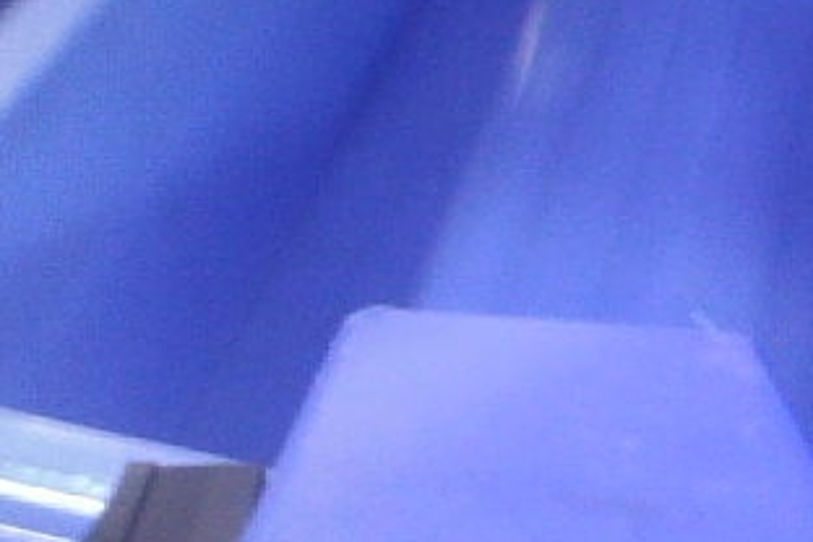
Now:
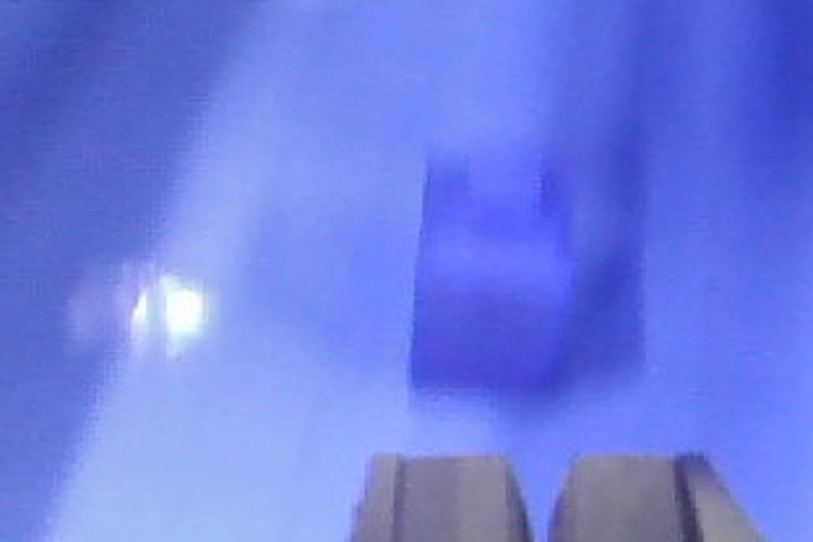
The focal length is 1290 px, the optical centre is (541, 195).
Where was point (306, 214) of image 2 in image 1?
[538, 288]
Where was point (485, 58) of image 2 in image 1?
[707, 157]
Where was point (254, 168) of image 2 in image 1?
[493, 243]
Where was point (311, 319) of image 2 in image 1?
hidden
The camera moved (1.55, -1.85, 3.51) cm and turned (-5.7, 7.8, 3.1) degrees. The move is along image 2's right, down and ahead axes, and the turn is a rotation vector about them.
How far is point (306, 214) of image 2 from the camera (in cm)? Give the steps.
Match in image 1: (538, 288)
Lens distortion: small
Without the rotation = (538, 288) rotated by (5.7, -7.8, -3.1) degrees = (363, 164)
Disparity in x = 363 - 306 = 57 px
Pixels from centre = 363 - 541 = -178 px
Depth = (focal length * move right - pixels from centre * move ahead) / disparity = (1290 * 1.55 - (-178) * 3.51) / 57 = (1999.5 - (-624.78)) / 57 = 2624.28 / 57 = 46.0 cm
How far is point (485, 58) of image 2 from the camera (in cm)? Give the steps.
Match in image 1: (707, 157)
Lens distortion: small
Without the rotation = (707, 157) rotated by (5.7, -7.8, -3.1) degrees = (525, 24)
Disparity in x = 525 - 485 = 40 px
Pixels from centre = 525 - 541 = -16 px
Depth = (focal length * move right - pixels from centre * move ahead) / disparity = (1290 * 1.55 - (-16) * 3.51) / 40 = (1999.5 - (-56.16)) / 40 = 2055.66 / 40 = 51.4 cm
